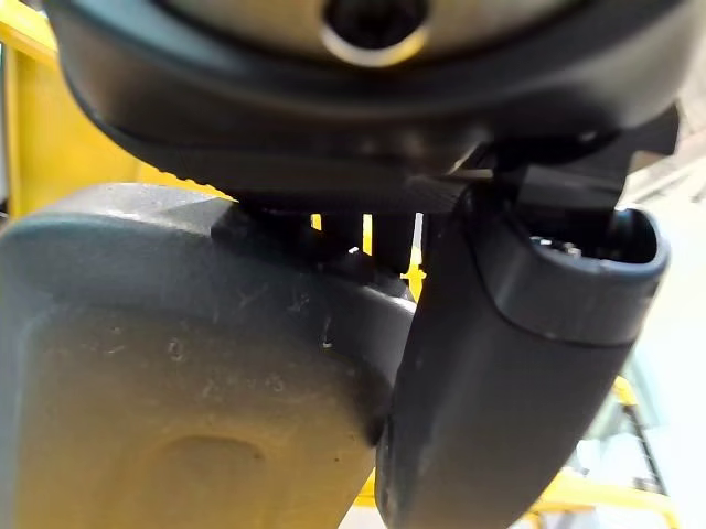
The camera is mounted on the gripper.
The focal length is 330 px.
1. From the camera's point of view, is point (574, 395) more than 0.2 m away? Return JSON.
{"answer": false}
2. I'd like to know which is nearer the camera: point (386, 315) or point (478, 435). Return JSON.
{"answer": "point (478, 435)"}
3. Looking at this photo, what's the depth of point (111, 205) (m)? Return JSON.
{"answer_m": 0.081}
